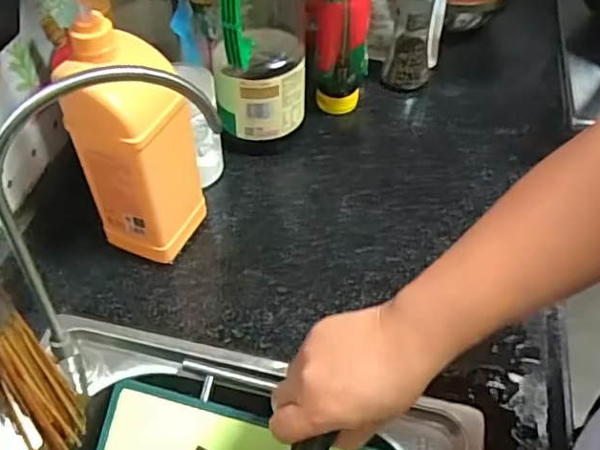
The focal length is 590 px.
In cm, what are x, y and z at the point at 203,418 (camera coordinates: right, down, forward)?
(-8.5, 17.1, 50.9)

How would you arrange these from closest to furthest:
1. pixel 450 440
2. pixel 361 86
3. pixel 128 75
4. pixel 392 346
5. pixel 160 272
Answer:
pixel 128 75 → pixel 392 346 → pixel 450 440 → pixel 160 272 → pixel 361 86

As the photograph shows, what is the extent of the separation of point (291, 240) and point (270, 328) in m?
0.115

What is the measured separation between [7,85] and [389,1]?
0.507 m

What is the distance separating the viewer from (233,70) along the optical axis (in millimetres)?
654

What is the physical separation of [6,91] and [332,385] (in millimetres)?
422

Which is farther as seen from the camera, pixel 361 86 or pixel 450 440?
pixel 361 86

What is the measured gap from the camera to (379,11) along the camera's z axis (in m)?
0.827

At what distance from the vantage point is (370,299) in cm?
58.7

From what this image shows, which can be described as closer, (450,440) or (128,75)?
(128,75)

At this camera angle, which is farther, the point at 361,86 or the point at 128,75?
the point at 361,86

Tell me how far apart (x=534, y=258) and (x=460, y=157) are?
0.381 metres

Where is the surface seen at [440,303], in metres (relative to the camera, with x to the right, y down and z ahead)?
(0.088, 0.050, 0.386)

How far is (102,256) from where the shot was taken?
63.2 centimetres

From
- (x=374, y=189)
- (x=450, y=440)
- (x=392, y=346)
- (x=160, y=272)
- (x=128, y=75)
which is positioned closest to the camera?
(x=128, y=75)

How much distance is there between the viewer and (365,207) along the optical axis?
672 mm

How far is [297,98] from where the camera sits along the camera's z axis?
701 millimetres

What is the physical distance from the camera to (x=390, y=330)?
390 mm

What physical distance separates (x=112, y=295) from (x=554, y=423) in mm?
417

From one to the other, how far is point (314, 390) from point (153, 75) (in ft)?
0.740

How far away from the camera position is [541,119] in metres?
0.776

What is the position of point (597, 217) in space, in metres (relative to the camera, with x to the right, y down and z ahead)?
(0.169, -0.004, 0.361)

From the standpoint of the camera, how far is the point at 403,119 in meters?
0.793
